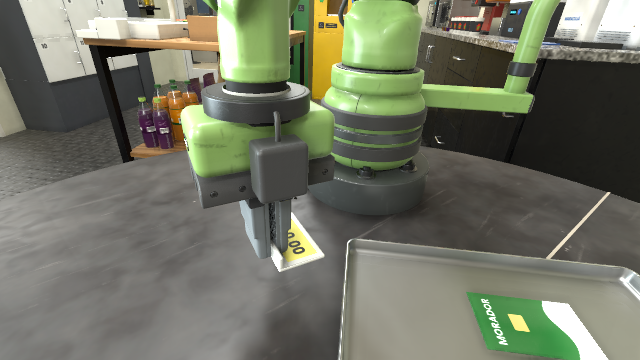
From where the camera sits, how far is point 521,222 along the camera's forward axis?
39.4cm

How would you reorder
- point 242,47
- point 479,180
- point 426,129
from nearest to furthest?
point 242,47 < point 479,180 < point 426,129

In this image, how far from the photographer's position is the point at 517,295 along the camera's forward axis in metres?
0.27

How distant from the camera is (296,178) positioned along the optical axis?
0.19m

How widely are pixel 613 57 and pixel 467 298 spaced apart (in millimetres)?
1177

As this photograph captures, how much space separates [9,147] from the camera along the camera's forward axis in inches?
92.06

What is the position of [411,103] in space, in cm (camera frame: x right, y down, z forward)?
(10.9, -9.1, 36.4)

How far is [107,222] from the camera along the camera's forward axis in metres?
0.36

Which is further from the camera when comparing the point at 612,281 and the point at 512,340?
the point at 612,281

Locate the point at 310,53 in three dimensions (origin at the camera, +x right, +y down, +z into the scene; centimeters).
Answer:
(-12.1, -161.3, 389.0)

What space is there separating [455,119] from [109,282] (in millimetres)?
1889

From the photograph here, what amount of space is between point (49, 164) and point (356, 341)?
2683 mm

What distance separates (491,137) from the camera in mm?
1313

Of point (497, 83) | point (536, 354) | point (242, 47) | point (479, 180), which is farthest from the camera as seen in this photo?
point (497, 83)

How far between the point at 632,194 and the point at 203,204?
1.61m

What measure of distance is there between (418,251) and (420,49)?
10.896ft

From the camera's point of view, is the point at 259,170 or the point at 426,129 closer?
the point at 259,170

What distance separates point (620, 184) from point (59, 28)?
3742 mm

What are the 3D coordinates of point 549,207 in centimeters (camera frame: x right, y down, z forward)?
(32.3, 3.9, 42.9)

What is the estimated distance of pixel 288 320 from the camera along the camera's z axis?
25.5 cm

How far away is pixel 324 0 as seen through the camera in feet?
11.53

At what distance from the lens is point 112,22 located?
4.124ft

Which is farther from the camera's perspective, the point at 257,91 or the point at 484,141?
the point at 484,141
